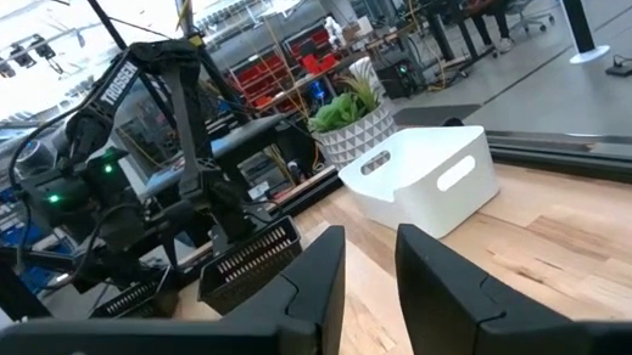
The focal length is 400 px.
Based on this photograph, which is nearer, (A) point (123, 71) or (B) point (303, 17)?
(A) point (123, 71)

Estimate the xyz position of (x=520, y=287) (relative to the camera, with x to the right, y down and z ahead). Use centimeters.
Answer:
(17.4, 9.4, 32.7)

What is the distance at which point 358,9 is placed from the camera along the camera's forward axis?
13.320ft

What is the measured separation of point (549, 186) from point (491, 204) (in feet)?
0.220

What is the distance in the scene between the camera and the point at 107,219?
58.8cm

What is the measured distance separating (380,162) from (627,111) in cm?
217.5

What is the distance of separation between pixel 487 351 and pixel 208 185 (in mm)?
672

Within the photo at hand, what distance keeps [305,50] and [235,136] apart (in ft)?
8.720

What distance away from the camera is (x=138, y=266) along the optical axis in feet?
2.550

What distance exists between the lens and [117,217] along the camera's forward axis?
59.4cm

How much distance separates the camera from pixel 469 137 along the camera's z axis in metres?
0.472

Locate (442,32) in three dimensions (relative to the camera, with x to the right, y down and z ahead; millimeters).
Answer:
(1344, -1542, 4097)

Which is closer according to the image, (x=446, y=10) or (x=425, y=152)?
(x=425, y=152)

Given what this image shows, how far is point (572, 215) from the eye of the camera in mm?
374

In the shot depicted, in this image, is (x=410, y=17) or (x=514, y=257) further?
(x=410, y=17)

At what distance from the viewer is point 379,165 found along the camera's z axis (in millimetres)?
658

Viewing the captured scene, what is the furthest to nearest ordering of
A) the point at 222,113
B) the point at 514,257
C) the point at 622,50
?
the point at 622,50 → the point at 222,113 → the point at 514,257

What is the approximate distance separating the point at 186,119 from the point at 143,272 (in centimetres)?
31.4

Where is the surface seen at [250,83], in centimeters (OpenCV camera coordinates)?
(-61.0, -88.2, 370.9)

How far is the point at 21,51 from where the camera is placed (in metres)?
3.715

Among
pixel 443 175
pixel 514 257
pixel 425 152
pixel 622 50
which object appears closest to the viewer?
pixel 514 257

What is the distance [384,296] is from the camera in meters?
0.419

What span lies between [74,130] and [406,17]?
160.82 inches
